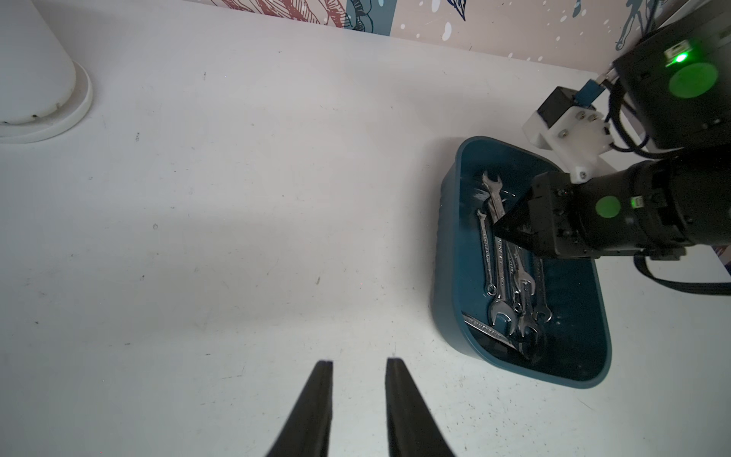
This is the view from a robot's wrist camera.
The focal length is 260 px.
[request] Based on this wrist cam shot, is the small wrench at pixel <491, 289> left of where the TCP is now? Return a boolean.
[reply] false
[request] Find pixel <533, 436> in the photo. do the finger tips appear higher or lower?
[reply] higher
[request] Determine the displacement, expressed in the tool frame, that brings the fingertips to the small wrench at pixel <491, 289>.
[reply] 154 millimeters right, 115 millimeters down, 177 millimeters forward
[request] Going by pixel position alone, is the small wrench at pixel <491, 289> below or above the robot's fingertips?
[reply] above
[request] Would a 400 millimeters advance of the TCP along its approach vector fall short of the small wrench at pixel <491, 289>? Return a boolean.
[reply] false
